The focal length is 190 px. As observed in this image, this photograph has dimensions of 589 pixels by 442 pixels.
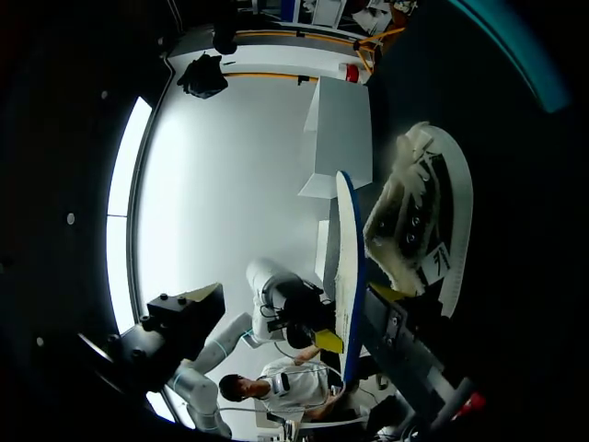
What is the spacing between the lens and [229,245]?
1.561 m

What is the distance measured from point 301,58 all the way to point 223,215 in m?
1.899

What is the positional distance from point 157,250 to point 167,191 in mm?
563

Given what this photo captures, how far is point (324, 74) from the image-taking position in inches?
70.22

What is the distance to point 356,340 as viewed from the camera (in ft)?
0.499

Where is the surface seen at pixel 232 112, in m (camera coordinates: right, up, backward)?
(-0.617, 1.035, -1.604)

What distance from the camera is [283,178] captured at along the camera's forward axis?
162.7cm

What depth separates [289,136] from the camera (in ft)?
5.392

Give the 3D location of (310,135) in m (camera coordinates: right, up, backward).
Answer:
(0.062, 0.353, -0.763)

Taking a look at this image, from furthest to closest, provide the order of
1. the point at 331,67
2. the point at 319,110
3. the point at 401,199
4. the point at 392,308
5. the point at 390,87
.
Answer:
the point at 331,67, the point at 319,110, the point at 390,87, the point at 401,199, the point at 392,308

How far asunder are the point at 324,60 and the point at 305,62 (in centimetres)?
22.4

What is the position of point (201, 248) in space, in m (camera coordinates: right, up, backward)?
(-0.828, -0.249, -1.537)

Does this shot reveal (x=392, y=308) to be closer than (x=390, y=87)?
Yes

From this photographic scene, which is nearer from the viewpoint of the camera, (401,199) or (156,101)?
(401,199)

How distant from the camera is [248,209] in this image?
1.588m

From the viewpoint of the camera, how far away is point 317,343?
0.209m

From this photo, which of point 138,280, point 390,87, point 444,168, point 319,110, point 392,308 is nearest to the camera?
point 392,308

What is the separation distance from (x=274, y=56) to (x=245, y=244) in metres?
2.045

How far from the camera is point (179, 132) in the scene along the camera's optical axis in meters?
1.548

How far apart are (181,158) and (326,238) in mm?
1496

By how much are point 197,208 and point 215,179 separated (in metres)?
0.306

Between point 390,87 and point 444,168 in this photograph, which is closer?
point 444,168

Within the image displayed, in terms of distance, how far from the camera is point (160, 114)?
5.024ft
